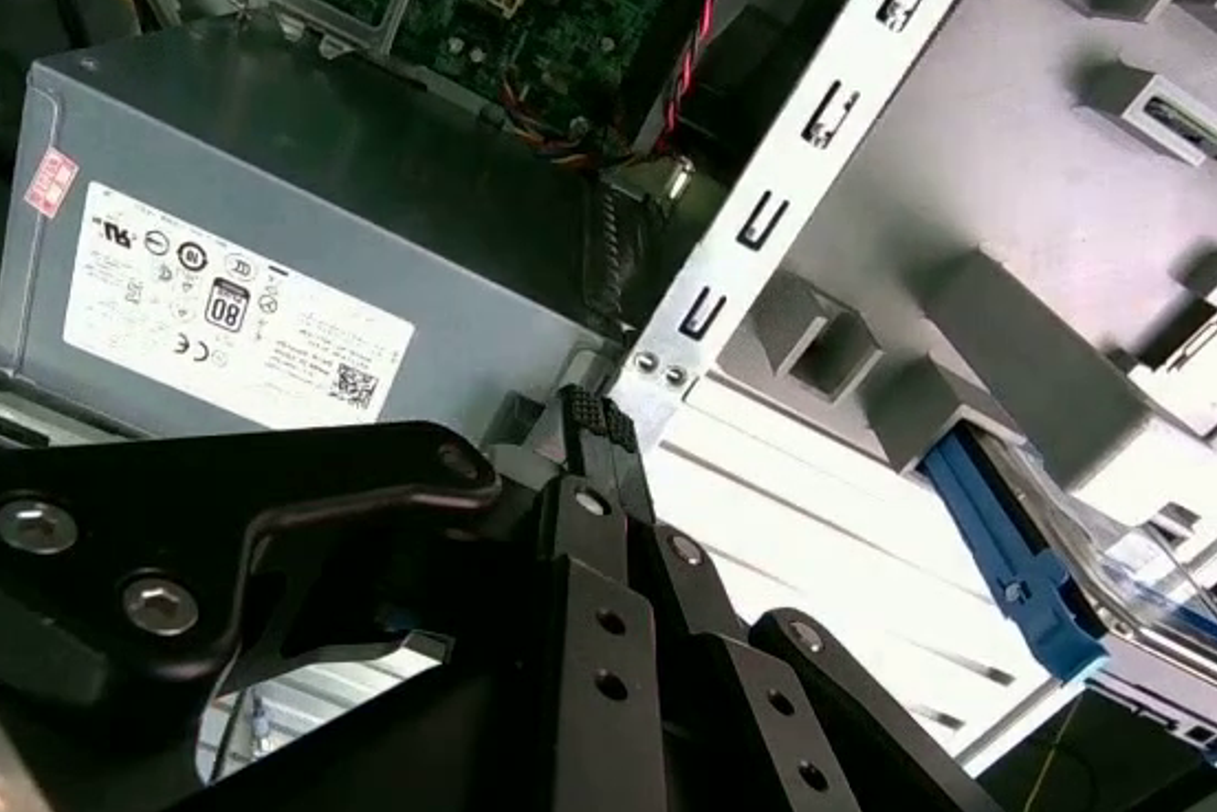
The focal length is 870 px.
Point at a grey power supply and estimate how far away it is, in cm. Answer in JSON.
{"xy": [265, 236], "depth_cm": 19.4}
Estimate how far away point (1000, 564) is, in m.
0.283
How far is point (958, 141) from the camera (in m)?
0.311
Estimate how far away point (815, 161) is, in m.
0.163
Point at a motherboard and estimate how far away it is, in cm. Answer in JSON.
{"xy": [540, 45], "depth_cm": 29.1}
